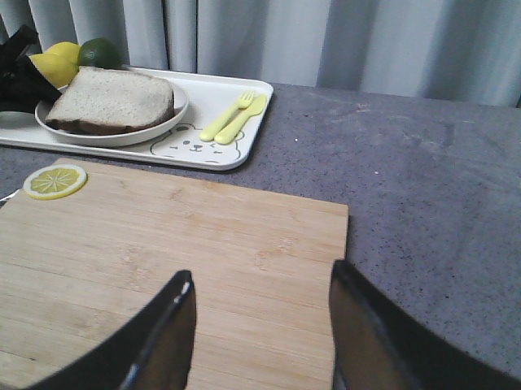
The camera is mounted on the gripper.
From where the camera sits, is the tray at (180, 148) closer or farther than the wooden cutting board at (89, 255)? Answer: Farther
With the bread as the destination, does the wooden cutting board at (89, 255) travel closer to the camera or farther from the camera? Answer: Farther
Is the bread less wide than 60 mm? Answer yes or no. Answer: No
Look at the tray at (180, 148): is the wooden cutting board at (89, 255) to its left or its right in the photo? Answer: Left
